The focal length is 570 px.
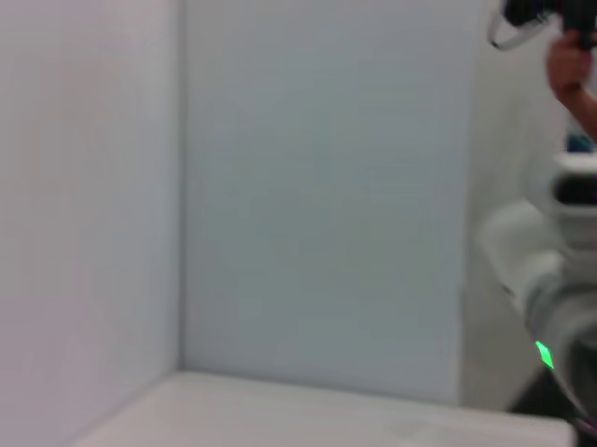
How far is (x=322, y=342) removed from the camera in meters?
0.808

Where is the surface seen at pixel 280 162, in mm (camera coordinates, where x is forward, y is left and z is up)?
(807, 17, 90)

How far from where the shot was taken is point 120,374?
2.342ft

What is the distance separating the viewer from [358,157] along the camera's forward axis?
2.561 ft

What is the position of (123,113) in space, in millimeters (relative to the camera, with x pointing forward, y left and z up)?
(691, 204, 137)

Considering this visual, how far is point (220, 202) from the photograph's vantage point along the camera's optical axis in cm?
83.3

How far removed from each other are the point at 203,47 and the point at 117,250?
0.325m

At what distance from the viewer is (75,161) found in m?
0.598

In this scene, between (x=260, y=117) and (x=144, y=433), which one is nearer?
(x=144, y=433)

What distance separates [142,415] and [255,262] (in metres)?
0.261

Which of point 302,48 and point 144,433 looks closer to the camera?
point 144,433

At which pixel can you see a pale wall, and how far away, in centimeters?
(317, 186), 79.7 centimeters

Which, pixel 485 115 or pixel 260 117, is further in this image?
pixel 485 115

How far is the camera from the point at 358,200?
0.785m

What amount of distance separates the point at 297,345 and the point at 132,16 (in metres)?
0.488

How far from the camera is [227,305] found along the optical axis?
84.0cm

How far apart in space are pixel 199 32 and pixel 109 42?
0.194 metres

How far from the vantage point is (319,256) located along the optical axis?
2.633 feet
